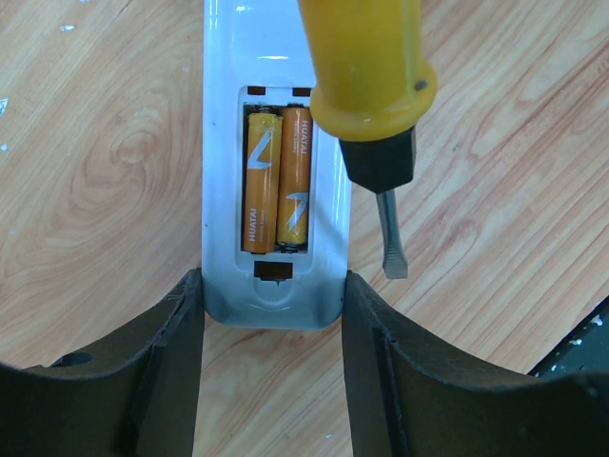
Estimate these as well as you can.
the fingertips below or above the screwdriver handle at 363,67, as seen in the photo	below
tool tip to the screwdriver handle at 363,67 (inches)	4
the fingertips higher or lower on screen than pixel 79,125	lower
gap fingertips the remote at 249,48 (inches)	3
